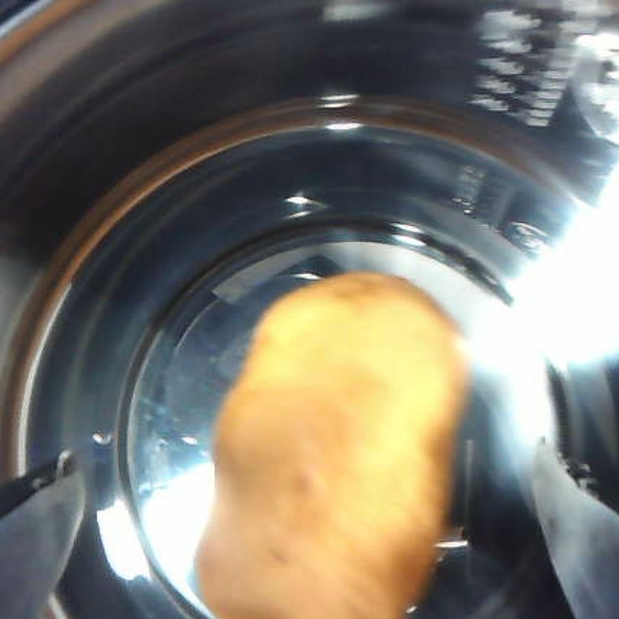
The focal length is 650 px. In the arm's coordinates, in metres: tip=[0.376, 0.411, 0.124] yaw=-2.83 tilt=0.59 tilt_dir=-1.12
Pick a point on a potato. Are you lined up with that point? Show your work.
Potato: pixel (331, 464)
Going straight down, the gripper lands at: (312, 472)
Gap right in the picture ≈ 0.004 m
Gap up in the picture ≈ 0.001 m
Picture right, in the arm's axes = (cos(yaw), sin(yaw)) = (cos(-2.83), sin(-2.83)) = (-0.952, -0.307)
Picture up, in the arm's axes = (-sin(yaw), cos(yaw)) = (0.307, -0.952)
Move = gap right × picture right + gap up × picture up = 0.004 × (-0.952, -0.307) + 0.001 × (0.307, -0.952) = (-0.004, -0.002) m
Goal = tip + move = (0.376, 0.411) + (-0.004, -0.002) = (0.372, 0.409) m
Length of the move = √((-0.004)² + (-0.002)²) = 0.004 m
Lined up (within 0.02 m)? 0.004 < 0.02, so yes
